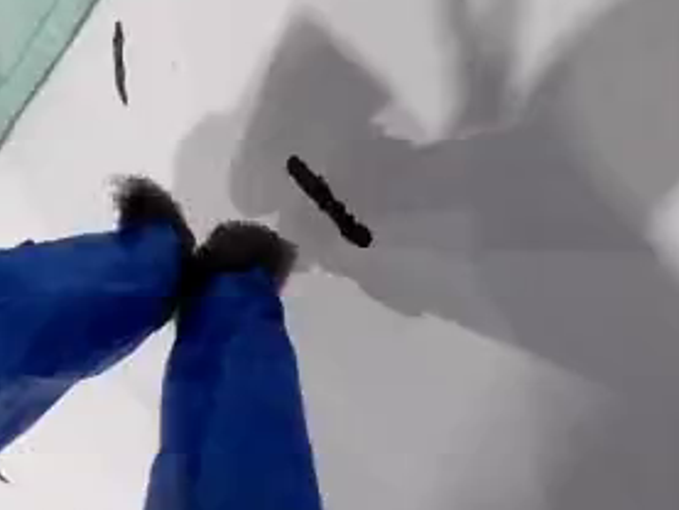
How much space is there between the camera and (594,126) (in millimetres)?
146

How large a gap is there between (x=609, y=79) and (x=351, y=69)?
3.4 cm

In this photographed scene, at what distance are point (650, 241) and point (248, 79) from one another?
59 millimetres

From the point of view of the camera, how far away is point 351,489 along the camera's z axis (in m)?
0.179

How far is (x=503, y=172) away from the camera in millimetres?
153

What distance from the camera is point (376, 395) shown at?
17.3 cm

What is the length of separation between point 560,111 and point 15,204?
102mm

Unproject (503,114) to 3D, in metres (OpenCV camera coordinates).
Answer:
(0.019, -0.017, 0.152)

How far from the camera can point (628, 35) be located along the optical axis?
5.58 inches

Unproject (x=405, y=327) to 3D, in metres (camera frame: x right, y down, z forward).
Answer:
(0.009, 0.010, 0.167)

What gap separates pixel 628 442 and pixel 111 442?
0.094 metres

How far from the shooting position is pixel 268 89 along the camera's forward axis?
0.170m

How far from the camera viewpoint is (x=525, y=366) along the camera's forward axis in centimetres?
15.8

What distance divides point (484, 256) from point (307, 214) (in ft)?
0.089

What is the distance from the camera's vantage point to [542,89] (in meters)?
0.148

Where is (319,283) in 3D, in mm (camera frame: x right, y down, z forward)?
(-3, 4, 173)

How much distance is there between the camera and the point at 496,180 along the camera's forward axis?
154mm
